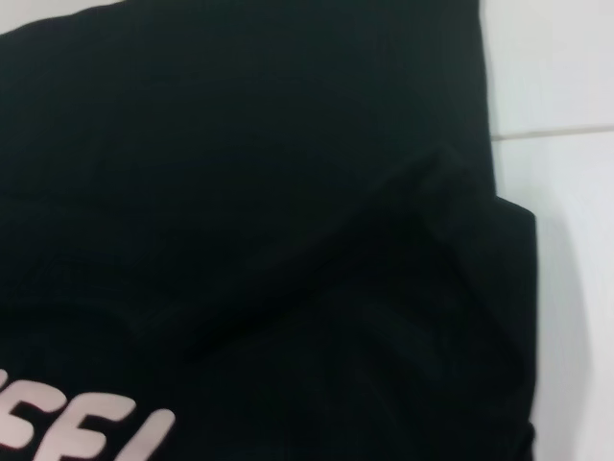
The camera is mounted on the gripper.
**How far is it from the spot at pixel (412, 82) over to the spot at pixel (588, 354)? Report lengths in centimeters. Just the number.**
17.8

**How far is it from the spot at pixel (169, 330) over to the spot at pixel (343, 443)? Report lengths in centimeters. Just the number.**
10.8

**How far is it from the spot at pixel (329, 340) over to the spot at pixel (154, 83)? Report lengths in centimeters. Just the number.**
23.9

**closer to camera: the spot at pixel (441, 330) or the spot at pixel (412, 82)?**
spot at pixel (441, 330)

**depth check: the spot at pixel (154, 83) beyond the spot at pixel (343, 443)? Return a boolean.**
true

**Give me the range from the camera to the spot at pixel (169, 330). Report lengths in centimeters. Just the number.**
29.8

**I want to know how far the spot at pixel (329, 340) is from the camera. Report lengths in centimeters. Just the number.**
27.4

